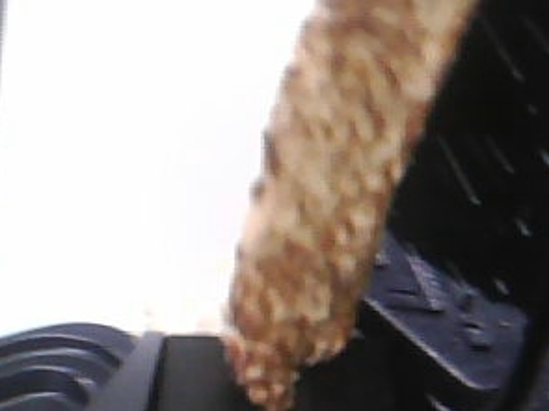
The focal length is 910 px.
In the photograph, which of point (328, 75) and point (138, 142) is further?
point (138, 142)

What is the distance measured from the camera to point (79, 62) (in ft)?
1.58

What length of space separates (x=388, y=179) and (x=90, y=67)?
1.279ft

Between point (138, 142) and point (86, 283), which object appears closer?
point (138, 142)

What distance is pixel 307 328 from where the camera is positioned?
103 millimetres

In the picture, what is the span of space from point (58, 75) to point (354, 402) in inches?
17.21

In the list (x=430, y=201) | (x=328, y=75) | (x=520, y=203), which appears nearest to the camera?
(x=328, y=75)

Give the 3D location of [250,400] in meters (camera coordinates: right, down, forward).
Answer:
(-0.003, 0.021, 0.100)

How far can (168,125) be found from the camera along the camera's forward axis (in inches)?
15.79

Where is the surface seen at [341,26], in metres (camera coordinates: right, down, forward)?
(0.007, -0.019, 0.098)

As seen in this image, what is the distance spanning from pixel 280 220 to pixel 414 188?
9.8 cm

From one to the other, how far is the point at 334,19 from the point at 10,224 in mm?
512

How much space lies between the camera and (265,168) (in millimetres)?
101

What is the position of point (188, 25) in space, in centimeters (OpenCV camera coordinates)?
(-3.6, -7.6, 38.3)

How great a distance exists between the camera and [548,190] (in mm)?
165

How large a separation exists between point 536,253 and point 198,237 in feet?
0.26

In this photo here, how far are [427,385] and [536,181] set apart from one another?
5.1cm

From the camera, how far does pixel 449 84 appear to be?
0.614 ft

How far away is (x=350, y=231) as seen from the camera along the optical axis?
102 mm

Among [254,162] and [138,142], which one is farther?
[138,142]

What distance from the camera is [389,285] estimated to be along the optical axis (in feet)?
0.66

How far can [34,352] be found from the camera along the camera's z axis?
0.768ft

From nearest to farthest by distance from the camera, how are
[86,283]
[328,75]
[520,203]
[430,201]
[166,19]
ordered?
[328,75] < [520,203] < [430,201] < [166,19] < [86,283]
